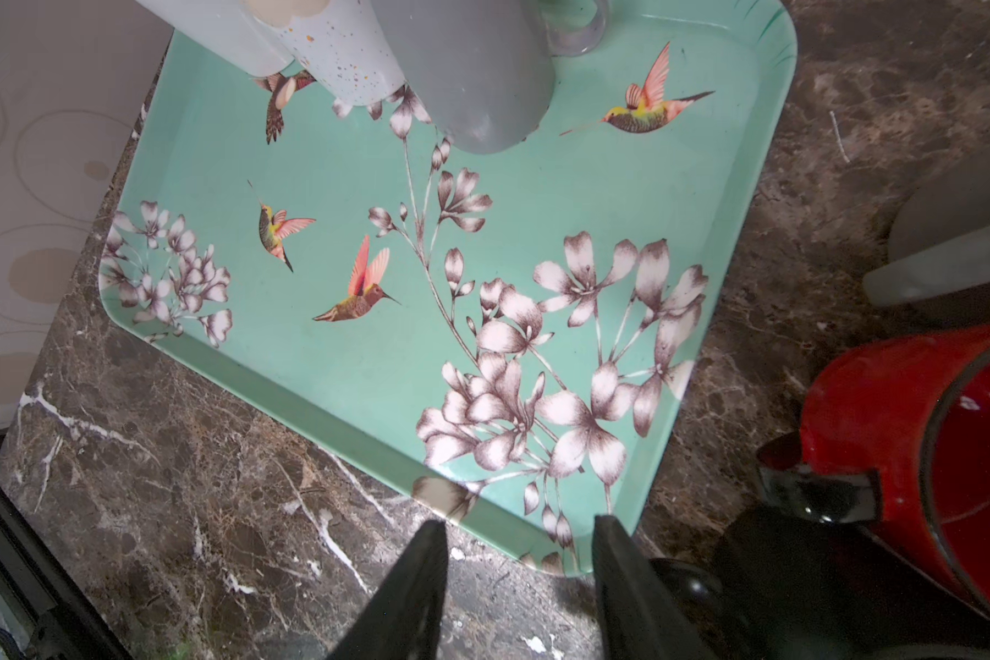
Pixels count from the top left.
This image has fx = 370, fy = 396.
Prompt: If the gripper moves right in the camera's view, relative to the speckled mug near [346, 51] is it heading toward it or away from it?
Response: away from it

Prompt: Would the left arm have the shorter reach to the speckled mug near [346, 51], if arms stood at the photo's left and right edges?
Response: yes

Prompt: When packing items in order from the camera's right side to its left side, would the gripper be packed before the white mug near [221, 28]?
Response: yes

